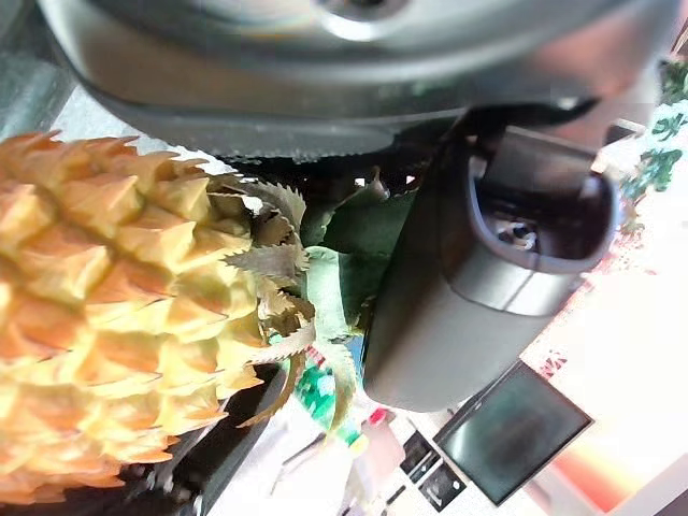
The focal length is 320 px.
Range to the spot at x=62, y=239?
It's about 80 millimetres away.
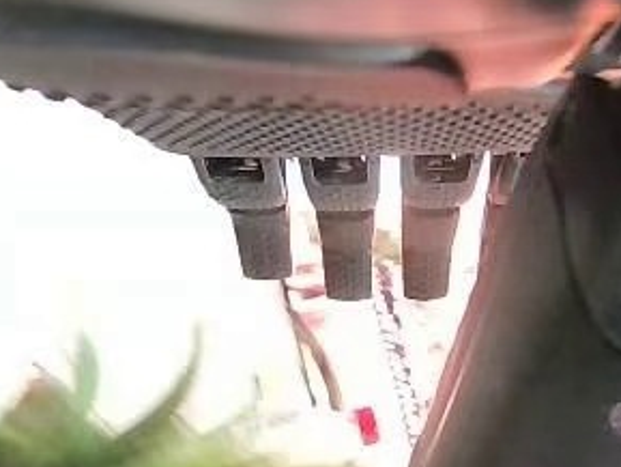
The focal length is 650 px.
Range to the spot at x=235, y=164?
It's about 118 millimetres away.
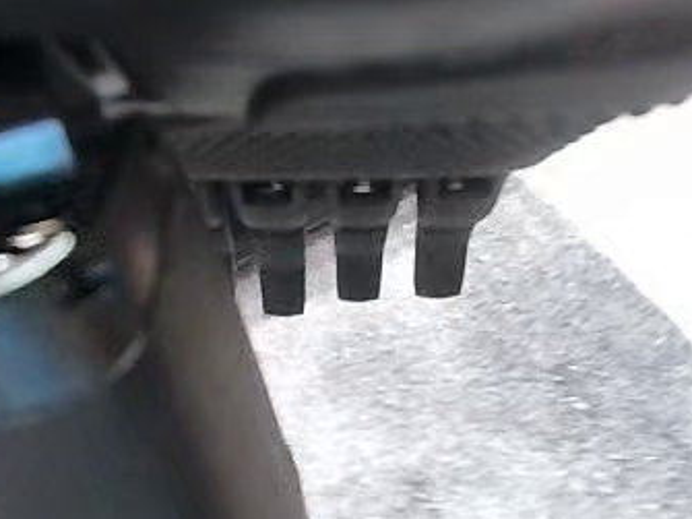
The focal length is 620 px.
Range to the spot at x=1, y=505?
It's about 58 millimetres away.
